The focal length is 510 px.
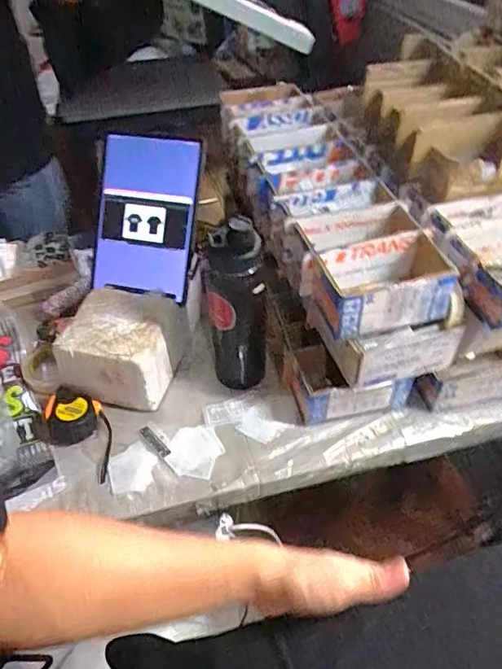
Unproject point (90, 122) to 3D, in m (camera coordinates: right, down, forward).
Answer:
(-0.511, -0.678, 1.625)

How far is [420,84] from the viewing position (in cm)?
85.4

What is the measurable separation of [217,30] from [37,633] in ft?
6.954

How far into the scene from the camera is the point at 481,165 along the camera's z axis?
673 millimetres

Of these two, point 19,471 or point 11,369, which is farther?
point 11,369

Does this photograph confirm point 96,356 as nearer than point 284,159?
Yes

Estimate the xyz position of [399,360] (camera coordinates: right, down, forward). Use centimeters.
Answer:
(19.3, 3.4, 66.0)

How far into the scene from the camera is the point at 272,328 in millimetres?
768

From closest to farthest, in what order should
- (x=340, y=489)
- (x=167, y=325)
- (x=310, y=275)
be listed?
(x=310, y=275) < (x=167, y=325) < (x=340, y=489)

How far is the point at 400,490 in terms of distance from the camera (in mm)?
1360

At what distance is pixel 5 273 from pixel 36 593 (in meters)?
0.725

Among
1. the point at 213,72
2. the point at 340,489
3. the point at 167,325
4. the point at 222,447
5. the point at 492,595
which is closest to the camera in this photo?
the point at 492,595

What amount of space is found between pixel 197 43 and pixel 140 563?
2.137m

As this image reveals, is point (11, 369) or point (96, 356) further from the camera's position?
point (11, 369)

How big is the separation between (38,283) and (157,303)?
0.266m

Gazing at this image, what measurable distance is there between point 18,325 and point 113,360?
1.039 ft

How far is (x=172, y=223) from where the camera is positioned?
0.785 m

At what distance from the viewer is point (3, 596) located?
332 mm

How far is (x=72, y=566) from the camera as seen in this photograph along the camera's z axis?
0.358m

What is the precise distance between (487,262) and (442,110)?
273mm

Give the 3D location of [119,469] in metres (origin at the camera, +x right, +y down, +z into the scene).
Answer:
(-0.180, 0.184, 0.696)

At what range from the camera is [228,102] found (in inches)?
38.17

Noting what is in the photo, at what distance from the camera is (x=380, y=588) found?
1.370 feet
